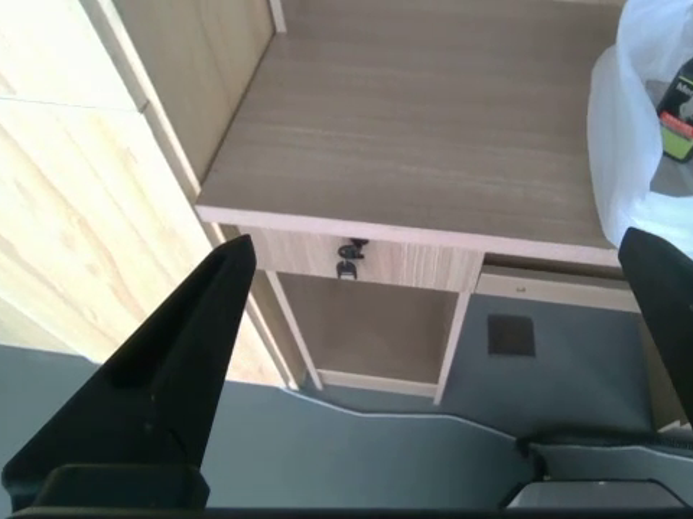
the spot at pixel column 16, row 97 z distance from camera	18.0 inches
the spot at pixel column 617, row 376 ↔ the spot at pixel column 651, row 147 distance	34.8 inches
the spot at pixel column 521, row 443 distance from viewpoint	40.4 inches
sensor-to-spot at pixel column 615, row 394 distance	42.0 inches
